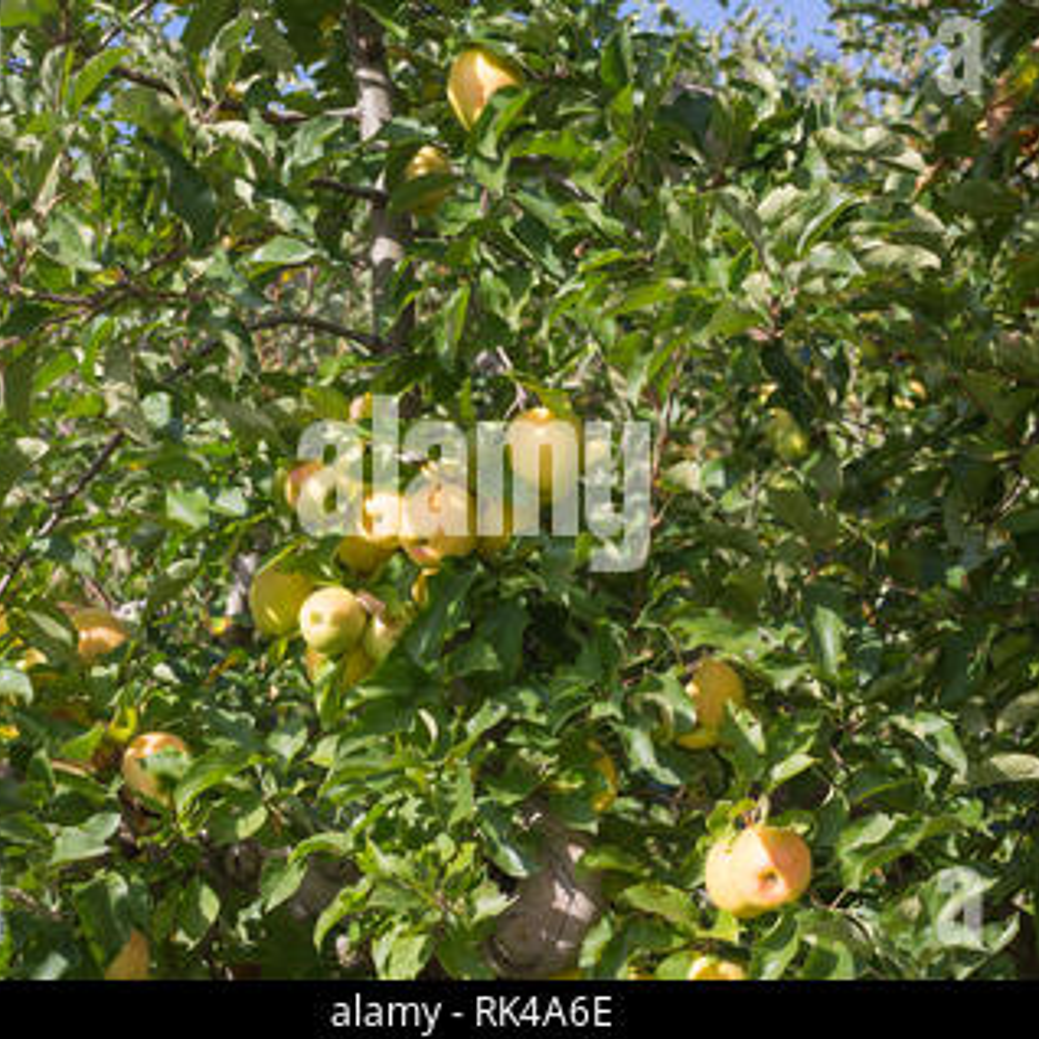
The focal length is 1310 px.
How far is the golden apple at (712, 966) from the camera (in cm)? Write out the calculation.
Endpoints: (687, 973), (747, 973)
Real size ≈ 6.7 cm
Apparent size = 747 - 687 = 60 px
Distance = focal length * real size / apparent size = 1310 * 6.7 / 60 = 146.3 cm
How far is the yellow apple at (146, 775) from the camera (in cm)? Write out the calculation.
Endpoints: (165, 732), (141, 797)
Real size ≈ 8.8 cm
Apparent size = sqrt((165 - 141)^2 + (797 - 732)^2) = 69 px
Distance = focal length * real size / apparent size = 1310 * 8.8 / 69 = 167.1 cm
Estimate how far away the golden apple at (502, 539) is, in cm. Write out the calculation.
Endpoints: (511, 511), (477, 552)
Real size ≈ 6.1 cm
Apparent size = sqrt((511 - 477)^2 + (552 - 511)^2) = 53 px
Distance = focal length * real size / apparent size = 1310 * 6.1 / 53 = 150.8 cm
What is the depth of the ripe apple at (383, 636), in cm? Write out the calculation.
Endpoints: (388, 618), (374, 660)
Real size ≈ 5.3 cm
Apparent size = sqrt((388 - 374)^2 + (660 - 618)^2) = 44 px
Distance = focal length * real size / apparent size = 1310 * 5.3 / 44 = 157.8 cm
